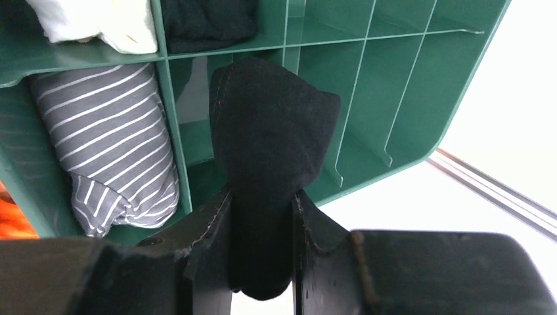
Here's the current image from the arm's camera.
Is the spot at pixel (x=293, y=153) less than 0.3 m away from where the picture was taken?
Yes.
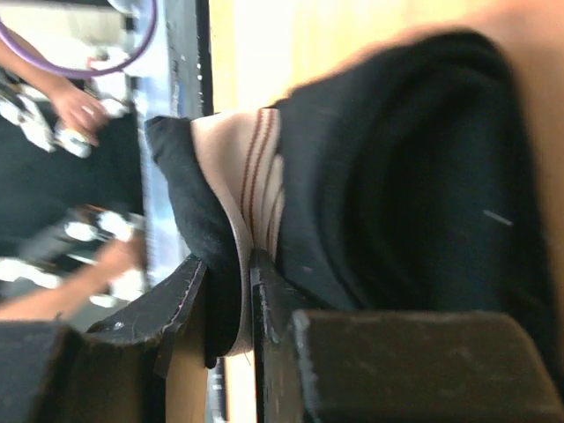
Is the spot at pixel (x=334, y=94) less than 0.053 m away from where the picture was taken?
No.
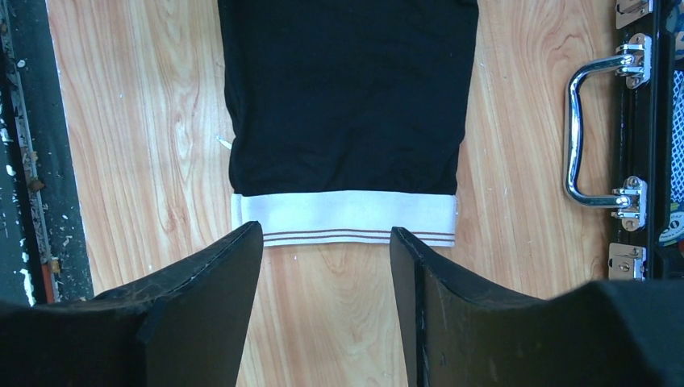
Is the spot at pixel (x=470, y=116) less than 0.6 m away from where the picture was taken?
Yes.
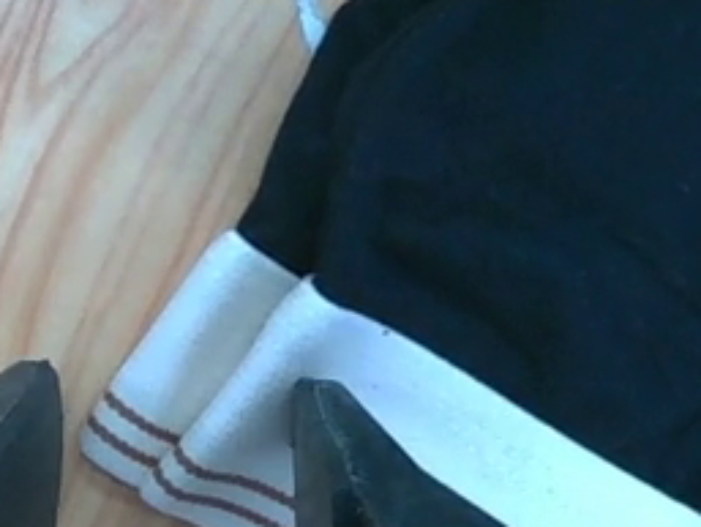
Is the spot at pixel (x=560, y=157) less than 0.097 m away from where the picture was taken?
No.
